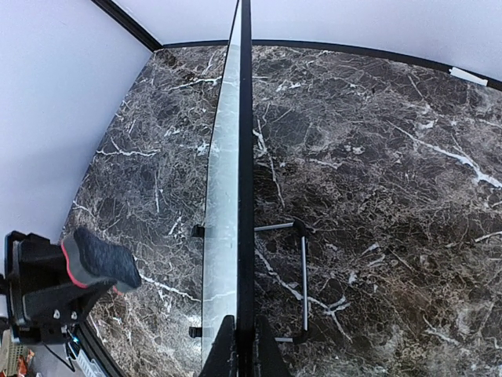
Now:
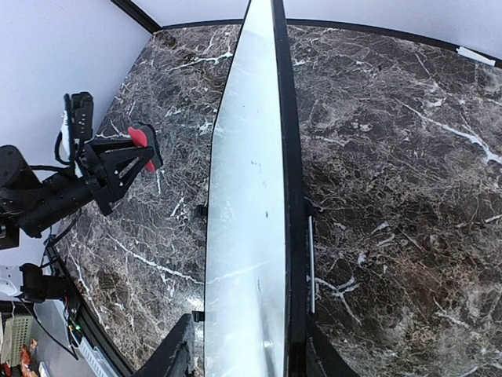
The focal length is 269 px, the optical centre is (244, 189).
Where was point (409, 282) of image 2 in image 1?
[398, 301]
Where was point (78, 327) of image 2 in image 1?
[75, 340]
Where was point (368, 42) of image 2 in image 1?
[362, 65]
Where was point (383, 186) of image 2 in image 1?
[374, 208]
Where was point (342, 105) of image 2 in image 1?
[335, 128]
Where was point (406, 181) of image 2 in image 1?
[397, 202]
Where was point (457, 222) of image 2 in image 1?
[447, 242]
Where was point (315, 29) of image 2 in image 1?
[311, 51]
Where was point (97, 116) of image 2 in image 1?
[98, 132]
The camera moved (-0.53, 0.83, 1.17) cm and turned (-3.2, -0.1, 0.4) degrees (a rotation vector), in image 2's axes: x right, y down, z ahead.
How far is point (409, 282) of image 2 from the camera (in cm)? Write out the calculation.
Same point in image 1: (398, 301)
Lens distortion: too large to triangulate
Depth by eye ≈ 24.8 cm
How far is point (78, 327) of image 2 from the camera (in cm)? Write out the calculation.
Same point in image 1: (75, 340)
Lens distortion: too large to triangulate
Depth by eye ≈ 50.3 cm
